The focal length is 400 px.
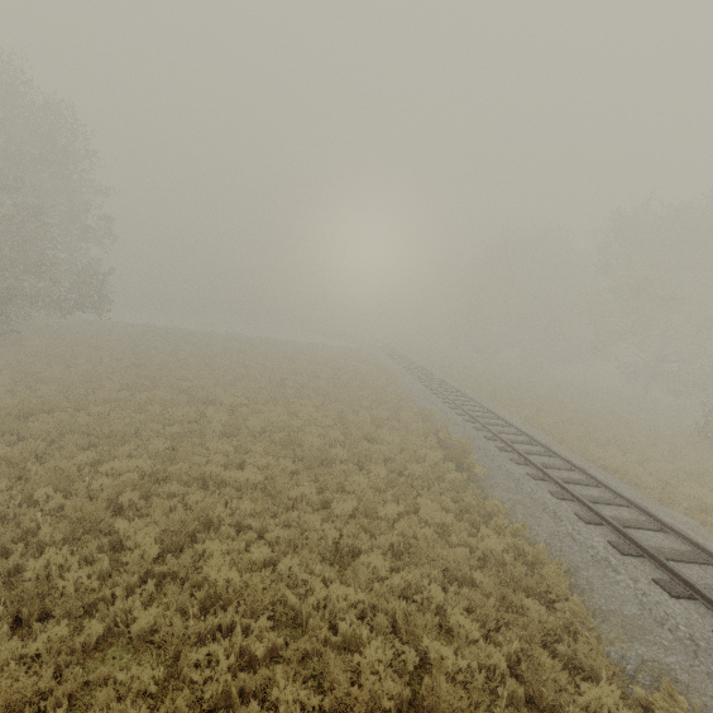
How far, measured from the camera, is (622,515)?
34.0 feet

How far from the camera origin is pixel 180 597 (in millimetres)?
5708

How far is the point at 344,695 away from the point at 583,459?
13.6m

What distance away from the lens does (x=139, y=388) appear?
16.8m

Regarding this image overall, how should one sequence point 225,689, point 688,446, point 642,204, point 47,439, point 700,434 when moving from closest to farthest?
point 225,689
point 47,439
point 688,446
point 700,434
point 642,204

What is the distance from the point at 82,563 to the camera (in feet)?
20.0

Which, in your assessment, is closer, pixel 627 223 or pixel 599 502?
pixel 599 502

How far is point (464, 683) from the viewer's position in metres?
5.26

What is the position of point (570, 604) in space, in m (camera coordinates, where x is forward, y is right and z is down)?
(6.63, 3.50, 4.09)

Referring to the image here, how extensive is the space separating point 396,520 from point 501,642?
371 centimetres

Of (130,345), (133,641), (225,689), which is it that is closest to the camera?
(225,689)

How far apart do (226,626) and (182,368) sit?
1824 centimetres

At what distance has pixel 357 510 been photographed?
9.82m

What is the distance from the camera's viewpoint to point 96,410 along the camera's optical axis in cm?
1323

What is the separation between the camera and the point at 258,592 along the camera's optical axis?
591 centimetres

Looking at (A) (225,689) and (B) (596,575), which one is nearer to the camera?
(A) (225,689)

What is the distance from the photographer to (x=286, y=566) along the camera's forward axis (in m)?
6.72

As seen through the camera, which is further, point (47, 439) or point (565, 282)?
point (565, 282)

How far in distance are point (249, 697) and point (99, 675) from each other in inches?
72.5

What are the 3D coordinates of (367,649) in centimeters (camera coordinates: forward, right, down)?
(513, 13, 383)
